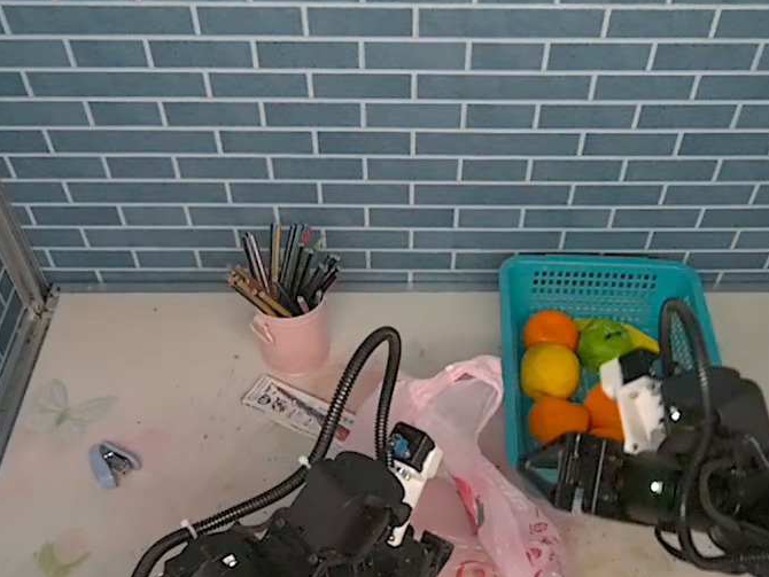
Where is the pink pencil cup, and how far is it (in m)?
(281, 338), 1.064 m
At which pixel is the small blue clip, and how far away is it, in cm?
(109, 462), 101.8 cm
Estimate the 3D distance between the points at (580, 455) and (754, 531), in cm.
15.8
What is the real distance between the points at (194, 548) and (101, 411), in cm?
63.1
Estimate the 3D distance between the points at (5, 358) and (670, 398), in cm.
97.7
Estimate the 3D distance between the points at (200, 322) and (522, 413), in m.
0.48
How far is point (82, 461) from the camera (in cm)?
104.1
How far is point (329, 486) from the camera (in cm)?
56.7
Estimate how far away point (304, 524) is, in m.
0.58
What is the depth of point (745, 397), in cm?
56.4
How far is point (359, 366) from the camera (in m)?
0.58
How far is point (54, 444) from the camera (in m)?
1.07
